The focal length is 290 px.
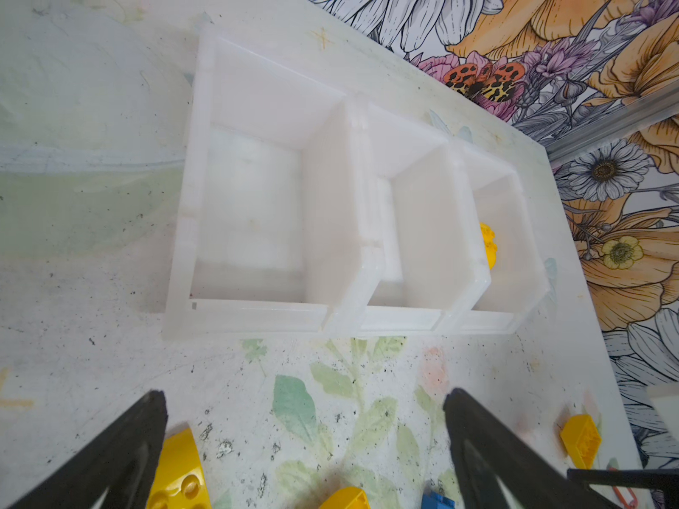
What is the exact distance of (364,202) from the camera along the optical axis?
0.677 feet

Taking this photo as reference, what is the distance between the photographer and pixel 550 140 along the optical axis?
71.3 cm

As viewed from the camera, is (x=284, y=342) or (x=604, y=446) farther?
(x=604, y=446)

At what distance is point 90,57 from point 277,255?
0.663ft

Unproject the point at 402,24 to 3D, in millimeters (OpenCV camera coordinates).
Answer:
(93, -325, 435)

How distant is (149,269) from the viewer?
0.605ft

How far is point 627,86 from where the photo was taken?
586 millimetres

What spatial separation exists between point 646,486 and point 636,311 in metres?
0.469

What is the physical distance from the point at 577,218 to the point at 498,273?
48.4cm

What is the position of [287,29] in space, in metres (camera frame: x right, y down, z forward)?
(-0.063, -0.247, 0.324)

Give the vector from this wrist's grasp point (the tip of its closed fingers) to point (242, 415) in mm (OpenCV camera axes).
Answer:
(-57, 57, 102)

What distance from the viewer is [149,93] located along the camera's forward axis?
8.39 inches

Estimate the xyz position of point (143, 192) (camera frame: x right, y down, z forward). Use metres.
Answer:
(-0.144, -0.043, 0.193)

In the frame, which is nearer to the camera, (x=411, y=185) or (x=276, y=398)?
(x=276, y=398)

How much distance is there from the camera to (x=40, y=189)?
0.523 feet

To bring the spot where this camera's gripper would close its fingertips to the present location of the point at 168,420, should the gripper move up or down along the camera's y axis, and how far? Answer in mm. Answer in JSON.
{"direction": "down", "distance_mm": 50}

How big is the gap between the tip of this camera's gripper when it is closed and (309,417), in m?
0.148

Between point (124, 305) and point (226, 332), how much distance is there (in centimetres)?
7.0

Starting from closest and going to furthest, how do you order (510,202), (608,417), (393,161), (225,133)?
(225,133)
(393,161)
(510,202)
(608,417)

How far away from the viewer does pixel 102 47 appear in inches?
7.88

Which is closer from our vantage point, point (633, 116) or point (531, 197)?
point (531, 197)

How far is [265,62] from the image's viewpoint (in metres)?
0.191

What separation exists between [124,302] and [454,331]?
0.922 feet

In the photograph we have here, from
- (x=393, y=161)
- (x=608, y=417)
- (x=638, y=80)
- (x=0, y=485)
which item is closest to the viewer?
(x=0, y=485)

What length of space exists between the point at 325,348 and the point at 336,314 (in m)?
0.055

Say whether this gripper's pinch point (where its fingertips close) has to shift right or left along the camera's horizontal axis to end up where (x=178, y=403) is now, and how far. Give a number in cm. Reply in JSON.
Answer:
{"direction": "left", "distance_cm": 9.3}

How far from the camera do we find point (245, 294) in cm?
21.7
